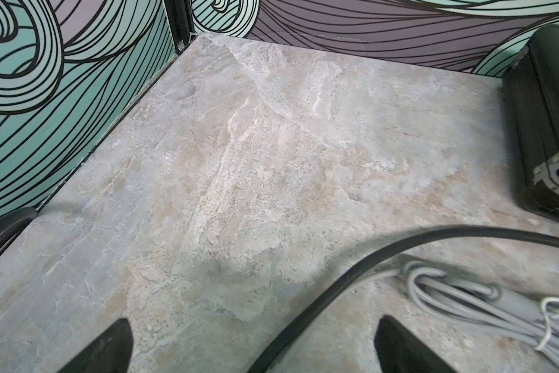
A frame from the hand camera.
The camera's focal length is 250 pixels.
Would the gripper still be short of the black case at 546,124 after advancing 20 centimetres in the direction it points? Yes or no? no
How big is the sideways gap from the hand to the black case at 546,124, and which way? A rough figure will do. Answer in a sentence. The arm's lateral step to align the jaws with the black case at 546,124 is 24 centimetres to the right.
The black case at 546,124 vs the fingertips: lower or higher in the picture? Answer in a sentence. The black case at 546,124 is higher in the picture.
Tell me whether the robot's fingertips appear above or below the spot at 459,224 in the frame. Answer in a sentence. The robot's fingertips appear below the spot at 459,224 in the frame.
